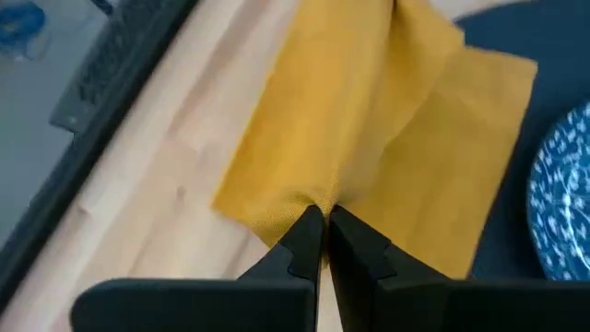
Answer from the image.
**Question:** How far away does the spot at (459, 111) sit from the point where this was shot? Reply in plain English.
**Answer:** Its depth is about 255 mm.

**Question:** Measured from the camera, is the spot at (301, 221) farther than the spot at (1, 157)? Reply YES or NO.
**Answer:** NO

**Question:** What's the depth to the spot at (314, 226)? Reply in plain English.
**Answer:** Somewhere near 85 mm.

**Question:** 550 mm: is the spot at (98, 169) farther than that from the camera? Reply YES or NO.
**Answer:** NO

